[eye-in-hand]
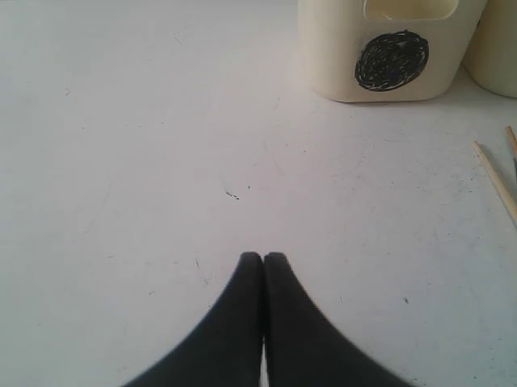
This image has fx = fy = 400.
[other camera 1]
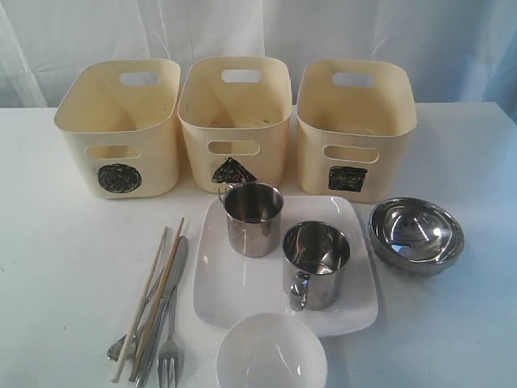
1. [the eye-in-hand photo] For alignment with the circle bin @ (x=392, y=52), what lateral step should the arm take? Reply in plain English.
My estimate is 123 mm to the right.
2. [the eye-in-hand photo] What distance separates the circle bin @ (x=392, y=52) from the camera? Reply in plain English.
Estimated at 373 mm.
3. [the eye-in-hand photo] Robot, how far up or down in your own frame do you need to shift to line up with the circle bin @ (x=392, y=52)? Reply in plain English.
Around 48 mm up, I think.
